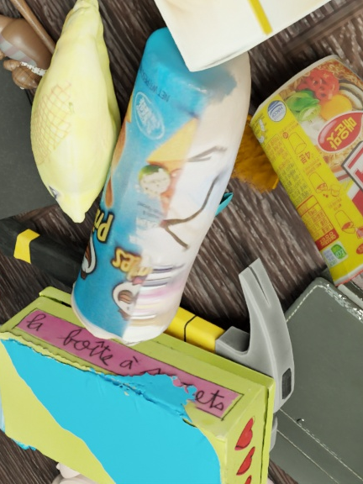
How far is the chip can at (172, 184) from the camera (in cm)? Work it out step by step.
Edges: (204, 69), (123, 342)
True size parallel to the image plane ~ 19.0 cm
Size in the image = sqrt((204 - 123)**2 + (342 - 69)**2) = 285 px
Focal length ~ 770 px
Distance = focal length * true size / size in the image = 770 * 19.0 / 285 = 51.3 cm
